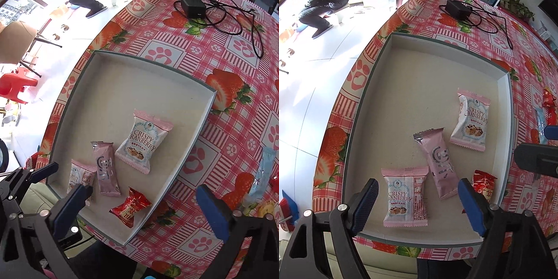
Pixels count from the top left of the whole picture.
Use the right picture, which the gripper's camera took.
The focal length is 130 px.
Prompt: How far apart, point to point, are the spot at (418, 79) and the box at (504, 133)?
A. 16 centimetres
B. 9 centimetres
C. 5 centimetres
Response: A

Prompt: How far apart, point to point, are the spot at (507, 128) and the pink bar at (437, 165)?
A. 13 centimetres
B. 6 centimetres
C. 4 centimetres
D. 8 centimetres
Response: A

Prompt: How far apart, point to point, are the spot at (357, 165) and the spot at (410, 233)?
A. 12 centimetres
B. 5 centimetres
C. 8 centimetres
Response: A

Prompt: How far apart, point to point, are the spot at (525, 101) and the spot at (462, 249)?
A. 64 centimetres
B. 33 centimetres
Response: B

Prompt: What's the distance from my viewpoint to the spot at (357, 165)?
A. 16 centimetres
B. 10 centimetres
Response: A

Prompt: Compute the depth of the pink bar at (437, 165) in camera coordinates.
A. 16 centimetres
B. 28 centimetres
Response: A

Prompt: Guess how far the spot at (418, 79) is from the lens.
A. 10 centimetres
B. 5 centimetres
C. 18 centimetres
Response: C

Prompt: Depth check: which is nearer the camera, the spot at (525, 101) or the spot at (507, 128)?
A. the spot at (507, 128)
B. the spot at (525, 101)
Response: A

